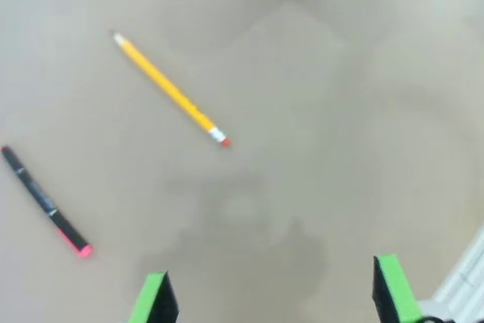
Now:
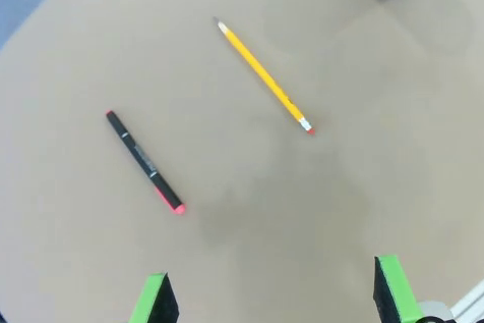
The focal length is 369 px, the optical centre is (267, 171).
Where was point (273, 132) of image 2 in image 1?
[182, 150]
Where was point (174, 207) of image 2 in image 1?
[79, 249]
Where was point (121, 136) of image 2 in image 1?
[17, 172]
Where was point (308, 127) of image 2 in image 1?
[222, 138]
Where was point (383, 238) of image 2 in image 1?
[327, 256]
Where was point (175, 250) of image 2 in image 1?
[87, 300]
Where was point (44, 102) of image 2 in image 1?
out of view
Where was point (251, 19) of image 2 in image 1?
[151, 28]
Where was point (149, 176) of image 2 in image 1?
[49, 215]
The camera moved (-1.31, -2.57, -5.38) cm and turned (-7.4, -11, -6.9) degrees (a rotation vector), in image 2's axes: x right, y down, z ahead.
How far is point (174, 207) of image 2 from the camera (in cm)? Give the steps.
Match in image 1: (79, 249)
Lens distortion: too large to triangulate
Depth by eye: about 37.0 cm
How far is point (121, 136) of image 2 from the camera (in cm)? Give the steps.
Match in image 1: (17, 172)
Lens distortion: too large to triangulate
Depth by eye: about 37.2 cm
